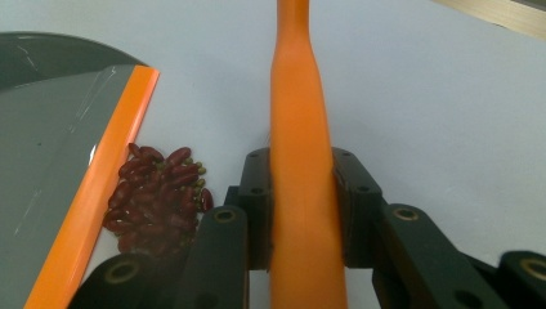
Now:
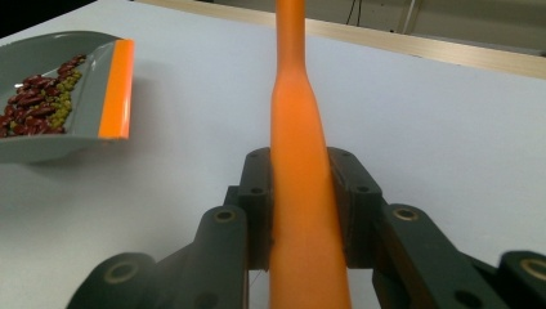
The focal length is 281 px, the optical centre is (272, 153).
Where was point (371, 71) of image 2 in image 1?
[449, 42]
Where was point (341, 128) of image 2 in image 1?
[408, 117]
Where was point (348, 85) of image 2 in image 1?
[419, 58]
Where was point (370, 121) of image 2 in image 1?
[444, 113]
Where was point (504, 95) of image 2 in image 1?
out of view
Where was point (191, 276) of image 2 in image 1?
on the gripper
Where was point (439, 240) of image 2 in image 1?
on the gripper
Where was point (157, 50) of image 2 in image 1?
out of view
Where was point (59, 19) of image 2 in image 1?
out of view
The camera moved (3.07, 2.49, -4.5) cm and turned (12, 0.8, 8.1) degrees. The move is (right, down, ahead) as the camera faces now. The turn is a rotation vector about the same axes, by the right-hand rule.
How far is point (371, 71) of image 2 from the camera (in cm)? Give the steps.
In image 1: (449, 42)
Lens distortion: small
Corrected for the turn = (449, 42) rotated by (-12, -0.8, -8.1) degrees = (420, 85)
Parallax in x = 420 − 371 = 49 px
Pixels from centre = 420 − 272 = 148 px
Depth = (focal length × move right − pixels from centre × move ahead) ÷ parallax = (281 × 3.07 − 148 × (-4.5)) ÷ 49 = (862.67 − (-666)) ÷ 49 = 1528.67 ÷ 49 = 31.2 cm
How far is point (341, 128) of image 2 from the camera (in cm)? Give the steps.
In image 1: (408, 117)
Lens distortion: small
Corrected for the turn = (408, 117) rotated by (-12, -0.8, -8.1) degrees = (399, 158)
Parallax in x = 399 − 341 = 58 px
Pixels from centre = 399 − 272 = 127 px
Depth = (focal length × move right − pixels from centre × move ahead) ÷ parallax = (281 × 3.07 − 127 × (-4.5)) ÷ 58 = (862.67 − (-571.5)) ÷ 58 = 1434.17 ÷ 58 = 24.7 cm
